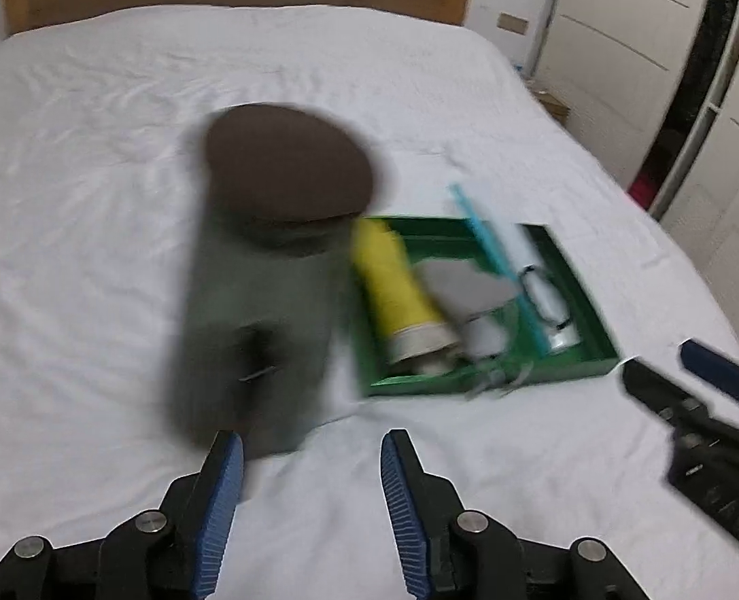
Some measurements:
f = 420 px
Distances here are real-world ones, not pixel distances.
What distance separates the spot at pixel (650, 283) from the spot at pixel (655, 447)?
0.283 m.

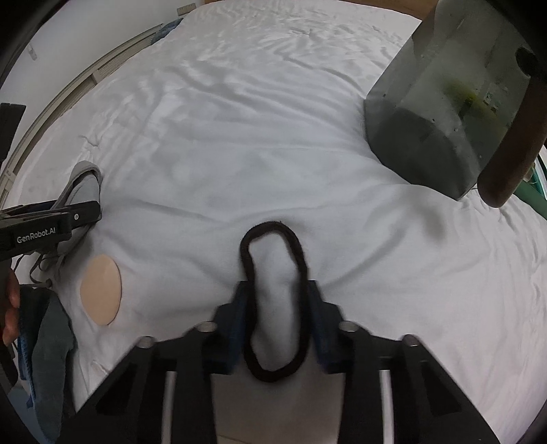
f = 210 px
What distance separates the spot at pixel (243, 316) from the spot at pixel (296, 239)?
0.061 m.

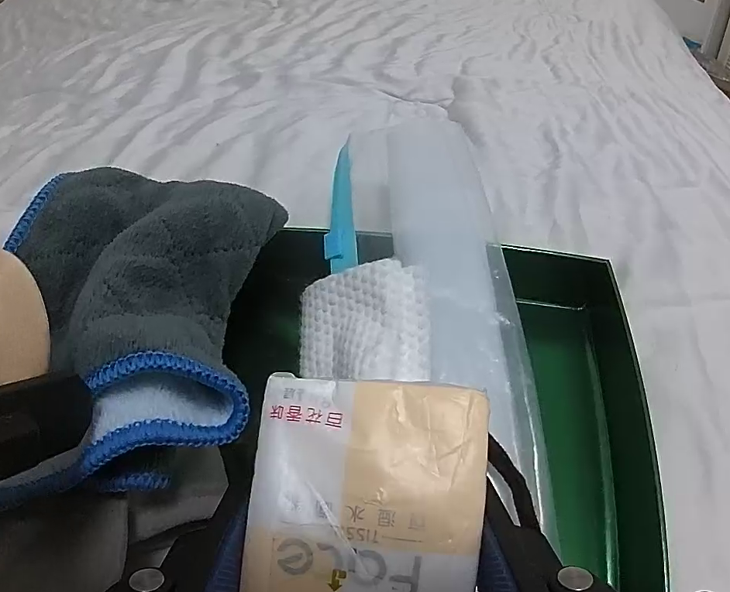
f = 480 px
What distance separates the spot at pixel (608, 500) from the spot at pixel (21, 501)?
0.212 m.

